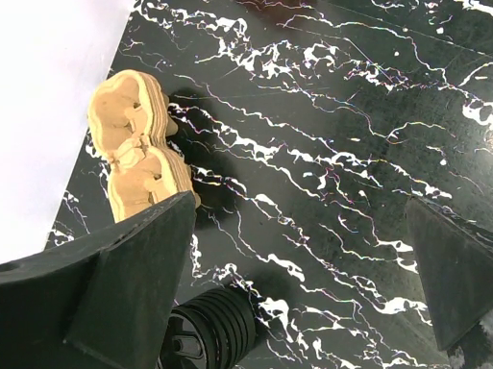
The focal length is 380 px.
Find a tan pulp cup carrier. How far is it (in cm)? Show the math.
Position in the image: (131, 123)
Opposite edges: (98, 153), (177, 128)
Size in pixels = sqrt((177 - 98)**2 + (153 - 128)**2) = 83 px
Real size ~ 10.3 cm
Distance from the camera = focal length * real size / size in pixels = 380 * 10.3 / 83 = 47.2 cm
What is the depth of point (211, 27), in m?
0.507
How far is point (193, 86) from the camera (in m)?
0.515
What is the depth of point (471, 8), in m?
0.376
